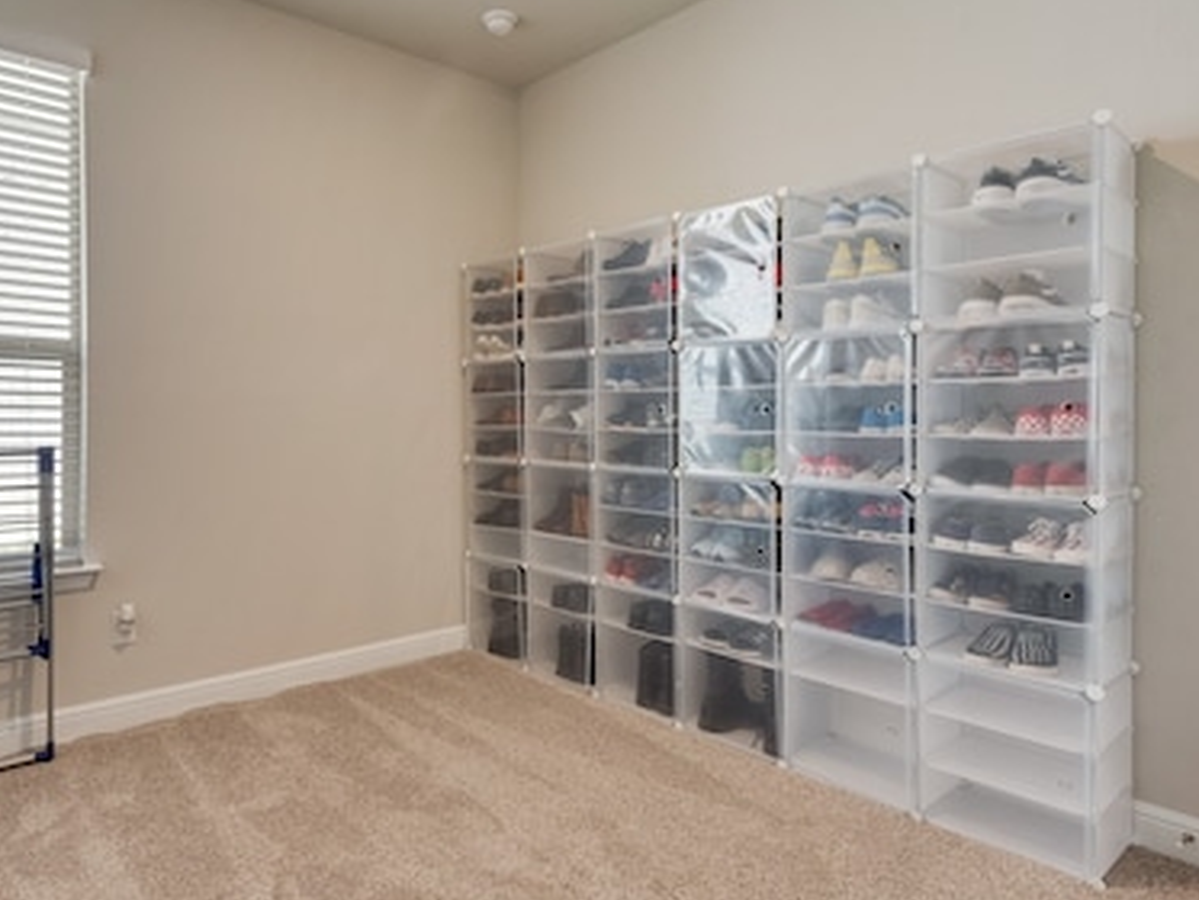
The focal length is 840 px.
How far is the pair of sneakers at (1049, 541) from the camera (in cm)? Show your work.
Opposite edges: (1011, 541), (1088, 544)
Real span ≈ 19.1 cm
Apparent span = sqrt((1088 - 1011)^2 + (544 - 541)^2) = 77 px
Depth = focal length * real span / apparent span = 840 * 19.1 / 77 = 208.4 cm
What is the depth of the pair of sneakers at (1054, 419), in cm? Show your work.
Opposite edges: (1014, 419), (1088, 419)
Real span ≈ 18.4 cm
Apparent span = 1088 - 1014 = 74 px
Depth = focal length * real span / apparent span = 840 * 18.4 / 74 = 208.9 cm
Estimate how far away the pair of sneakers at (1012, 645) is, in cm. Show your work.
Opposite edges: (968, 642), (1059, 652)
Real span ≈ 23.5 cm
Apparent span = sqrt((1059 - 968)^2 + (652 - 642)^2) = 92 px
Depth = focal length * real span / apparent span = 840 * 23.5 / 92 = 214.6 cm
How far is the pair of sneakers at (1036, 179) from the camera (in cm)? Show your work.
Opposite edges: (972, 189), (1087, 182)
Real span ≈ 28.9 cm
Apparent span = sqrt((1087 - 972)^2 + (189 - 182)^2) = 115 px
Depth = focal length * real span / apparent span = 840 * 28.9 / 115 = 211.1 cm
